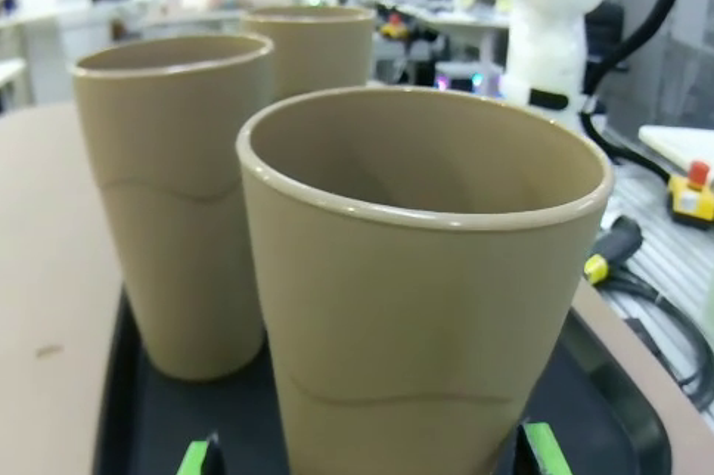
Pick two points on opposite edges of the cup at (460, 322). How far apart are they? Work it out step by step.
Real size ≈ 6.9 cm
Opposite edges: (271, 351), (569, 306)
Apparent size = √((569 − 271)² + (351 − 306)²) = 301 px
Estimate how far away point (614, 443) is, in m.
0.230
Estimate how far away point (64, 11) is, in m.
2.615
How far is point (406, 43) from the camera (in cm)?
195.5
